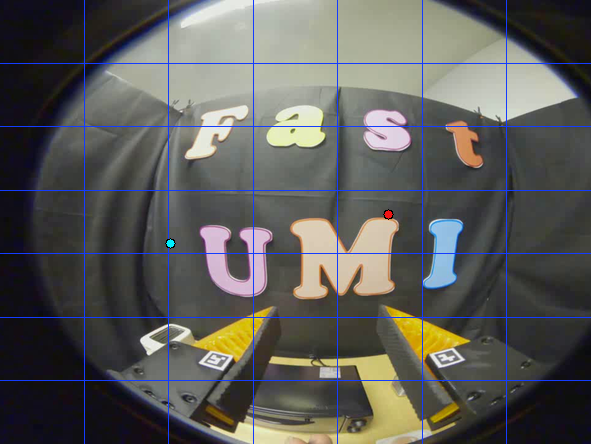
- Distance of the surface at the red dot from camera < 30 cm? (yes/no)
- no
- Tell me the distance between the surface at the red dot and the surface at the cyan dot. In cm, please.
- roughly 89.8 cm
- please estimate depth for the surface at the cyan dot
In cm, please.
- roughly 77.2 cm
